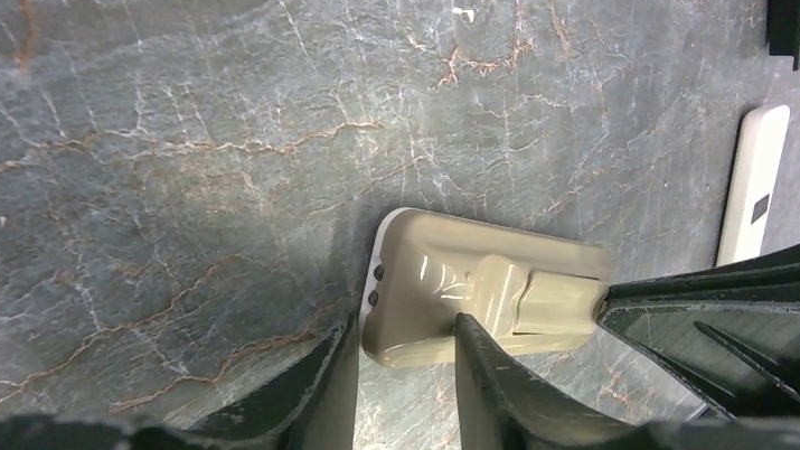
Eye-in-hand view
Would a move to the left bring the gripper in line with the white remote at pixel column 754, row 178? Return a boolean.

False

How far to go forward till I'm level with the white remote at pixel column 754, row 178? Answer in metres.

About 0.184 m, forward only.

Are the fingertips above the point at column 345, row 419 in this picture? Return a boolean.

True.

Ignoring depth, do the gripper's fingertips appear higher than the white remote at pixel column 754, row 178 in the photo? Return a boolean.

False.

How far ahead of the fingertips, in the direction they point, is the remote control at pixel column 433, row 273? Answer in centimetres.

Estimated 0.9 cm.

